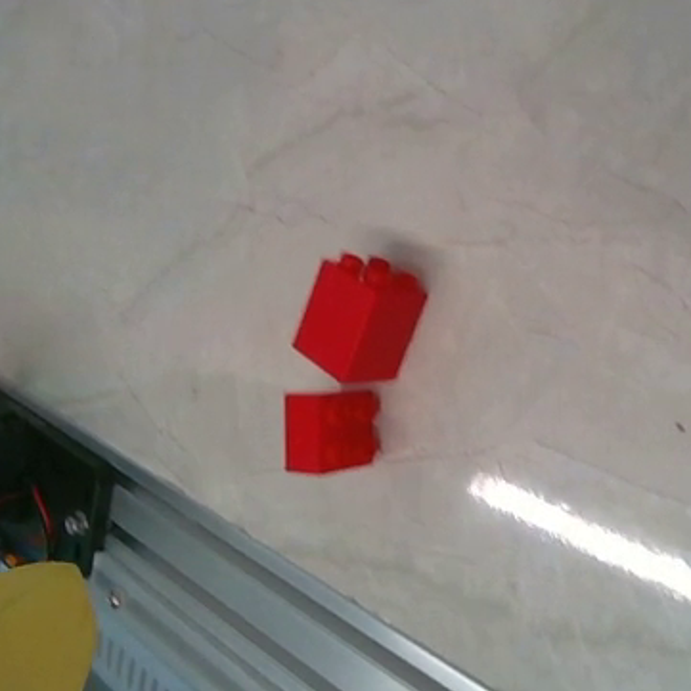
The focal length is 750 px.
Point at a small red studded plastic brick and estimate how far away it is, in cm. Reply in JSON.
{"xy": [364, 307], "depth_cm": 27.5}
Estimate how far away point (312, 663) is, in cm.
33.0
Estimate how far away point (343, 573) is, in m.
0.320
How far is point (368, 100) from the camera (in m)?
0.318
